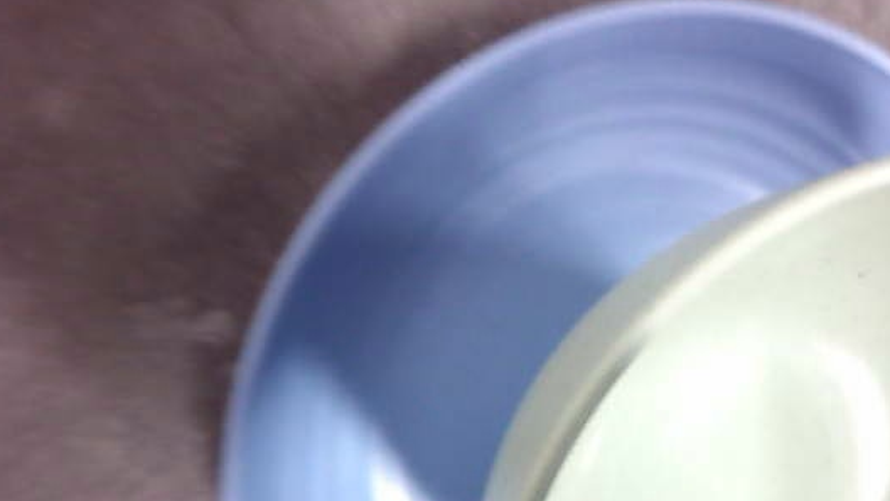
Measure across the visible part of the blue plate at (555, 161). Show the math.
Actual size ≈ 15.9 cm
Edge pixels: (224, 492), (816, 20)
Size in pixels = √((816 - 224)² + (492 - 20)²) = 757 px
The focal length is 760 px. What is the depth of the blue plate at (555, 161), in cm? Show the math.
Distance = focal length × actual size / size in pixels = 760 × 15.9 / 757 = 16.0 cm
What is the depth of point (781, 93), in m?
0.178
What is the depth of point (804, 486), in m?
0.166
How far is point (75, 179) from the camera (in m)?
0.159
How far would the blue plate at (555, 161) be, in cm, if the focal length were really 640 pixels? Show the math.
Distance = focal length × actual size / size in pixels = 640 × 15.9 / 757 = 13.4 cm
